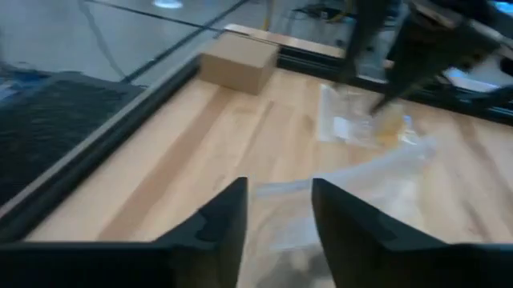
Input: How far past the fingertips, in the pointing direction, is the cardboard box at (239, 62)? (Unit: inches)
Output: 13.0 in forward.
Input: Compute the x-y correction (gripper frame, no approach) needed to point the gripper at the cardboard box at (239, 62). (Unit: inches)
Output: Move 1.6 in to the left and 1.6 in up.
